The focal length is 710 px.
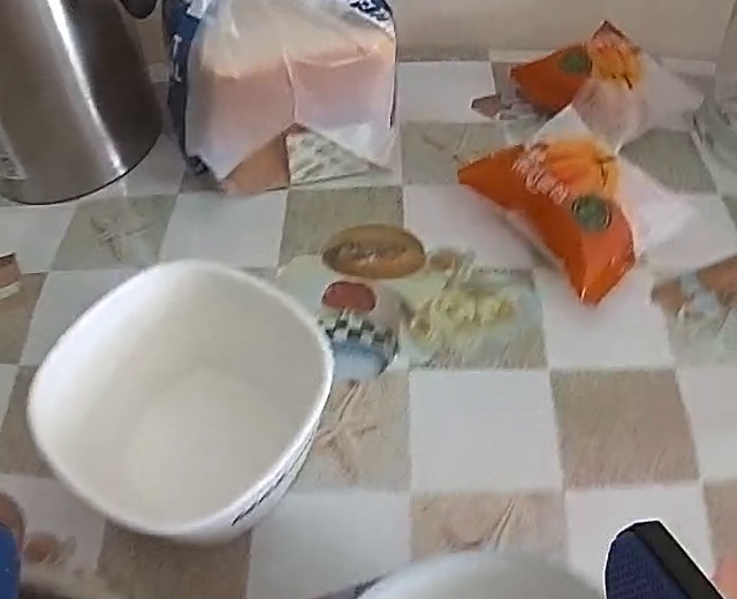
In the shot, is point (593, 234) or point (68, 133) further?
point (68, 133)

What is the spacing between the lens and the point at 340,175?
409mm

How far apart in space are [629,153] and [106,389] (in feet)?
1.099

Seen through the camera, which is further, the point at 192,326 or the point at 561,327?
the point at 561,327

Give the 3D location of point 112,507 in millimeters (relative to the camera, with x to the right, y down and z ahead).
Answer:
(-88, 72, 225)

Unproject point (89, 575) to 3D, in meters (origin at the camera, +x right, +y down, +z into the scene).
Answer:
(-0.117, 0.118, 0.268)

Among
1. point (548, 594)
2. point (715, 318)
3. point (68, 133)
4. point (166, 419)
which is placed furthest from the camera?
point (68, 133)

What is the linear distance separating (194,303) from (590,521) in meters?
0.193

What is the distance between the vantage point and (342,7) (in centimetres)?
33.9

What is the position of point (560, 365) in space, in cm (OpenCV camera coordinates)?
(9.2, 3.1, 32.9)

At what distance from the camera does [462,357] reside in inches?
13.12

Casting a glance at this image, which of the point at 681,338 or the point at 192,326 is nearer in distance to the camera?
the point at 192,326

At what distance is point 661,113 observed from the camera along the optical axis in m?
0.421

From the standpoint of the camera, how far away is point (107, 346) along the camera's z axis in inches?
11.00

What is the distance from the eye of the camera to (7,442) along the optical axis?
1.006 feet

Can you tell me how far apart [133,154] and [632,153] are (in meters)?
0.317

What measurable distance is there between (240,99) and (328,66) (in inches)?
1.83

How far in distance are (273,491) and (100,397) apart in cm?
8.8

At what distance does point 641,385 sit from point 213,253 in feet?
0.760

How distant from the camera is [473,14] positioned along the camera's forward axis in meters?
0.476

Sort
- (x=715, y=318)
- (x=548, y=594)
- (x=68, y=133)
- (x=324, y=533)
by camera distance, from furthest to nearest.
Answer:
1. (x=68, y=133)
2. (x=715, y=318)
3. (x=324, y=533)
4. (x=548, y=594)

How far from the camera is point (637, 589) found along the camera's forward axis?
0.097 meters

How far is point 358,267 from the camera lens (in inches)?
14.48
